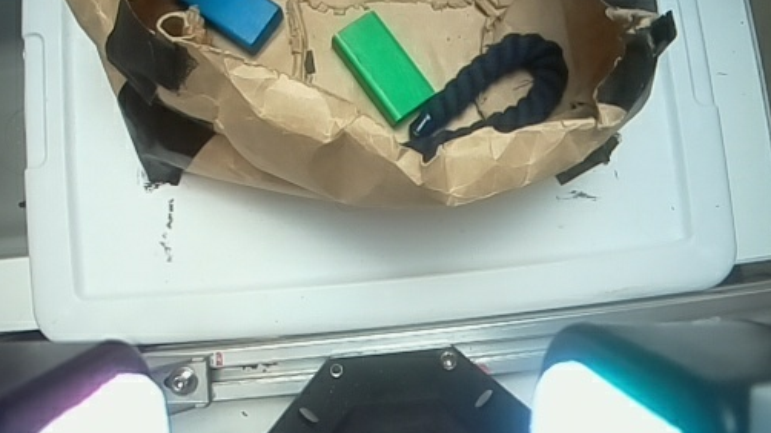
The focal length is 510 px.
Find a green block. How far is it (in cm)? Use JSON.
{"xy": [386, 68], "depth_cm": 29.3}
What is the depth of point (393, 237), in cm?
29.6
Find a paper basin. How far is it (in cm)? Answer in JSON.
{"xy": [330, 146], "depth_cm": 20.1}
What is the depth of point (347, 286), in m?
0.294
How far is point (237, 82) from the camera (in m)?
0.201
